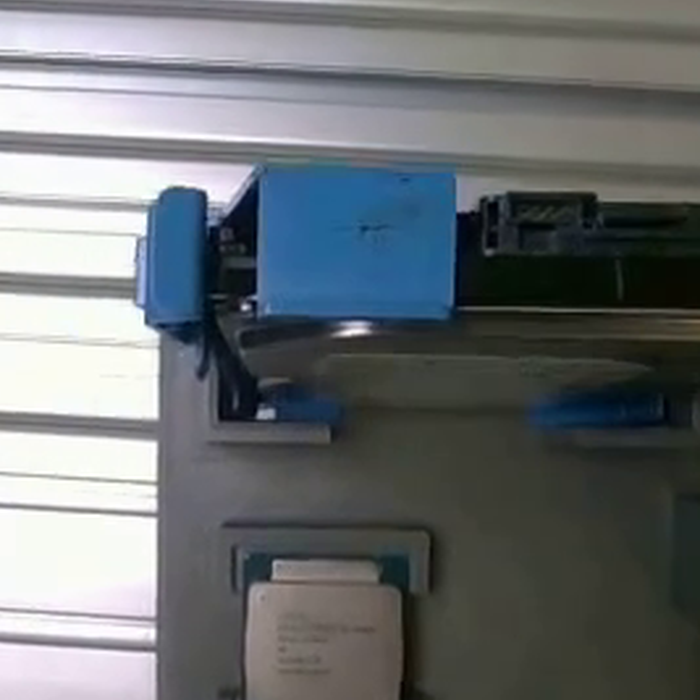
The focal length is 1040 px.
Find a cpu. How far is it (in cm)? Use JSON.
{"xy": [323, 643], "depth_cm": 28.0}
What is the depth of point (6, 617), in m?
0.305
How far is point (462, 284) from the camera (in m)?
0.140
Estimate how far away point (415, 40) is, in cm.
29.1
